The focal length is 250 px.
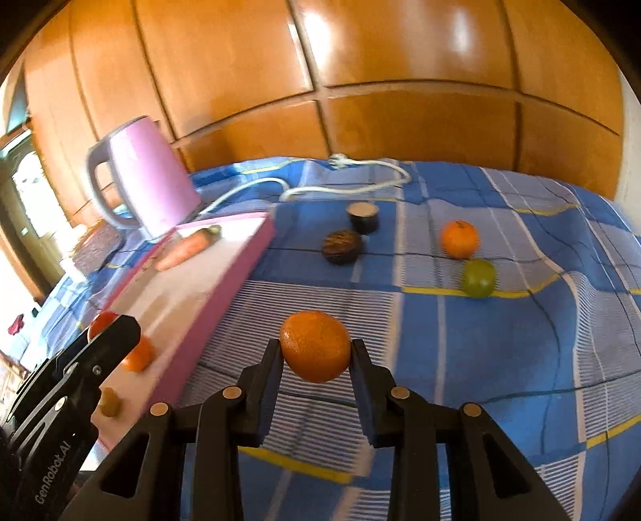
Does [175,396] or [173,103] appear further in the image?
[173,103]

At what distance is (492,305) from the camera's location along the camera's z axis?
0.555 feet

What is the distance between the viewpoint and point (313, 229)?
0.986ft

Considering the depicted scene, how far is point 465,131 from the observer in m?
0.34

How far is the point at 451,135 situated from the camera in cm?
35.3

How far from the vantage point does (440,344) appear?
16.0 cm

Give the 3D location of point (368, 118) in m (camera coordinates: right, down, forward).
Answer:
(0.099, -0.301, 0.382)

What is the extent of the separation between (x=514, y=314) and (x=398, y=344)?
10.9 centimetres

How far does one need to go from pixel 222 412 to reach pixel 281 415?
93 mm

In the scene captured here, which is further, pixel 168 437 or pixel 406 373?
pixel 406 373

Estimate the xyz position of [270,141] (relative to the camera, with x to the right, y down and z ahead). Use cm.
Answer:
(-9.5, -29.5, 45.9)

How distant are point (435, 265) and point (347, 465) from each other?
0.19m

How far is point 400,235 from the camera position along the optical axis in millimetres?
264

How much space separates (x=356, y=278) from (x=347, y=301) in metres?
0.03

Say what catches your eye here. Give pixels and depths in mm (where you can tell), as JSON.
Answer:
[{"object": "green fruit", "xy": [479, 277], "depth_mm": 168}, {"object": "tangerine", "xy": [460, 239], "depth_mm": 201}, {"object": "wood-panelled wall", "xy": [361, 60]}, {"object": "blue checked cloth", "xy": [501, 353], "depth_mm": 137}, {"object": "white cord", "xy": [348, 191]}]

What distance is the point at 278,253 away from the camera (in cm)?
28.2

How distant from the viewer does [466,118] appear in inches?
12.52

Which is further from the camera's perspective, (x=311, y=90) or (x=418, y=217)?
(x=311, y=90)
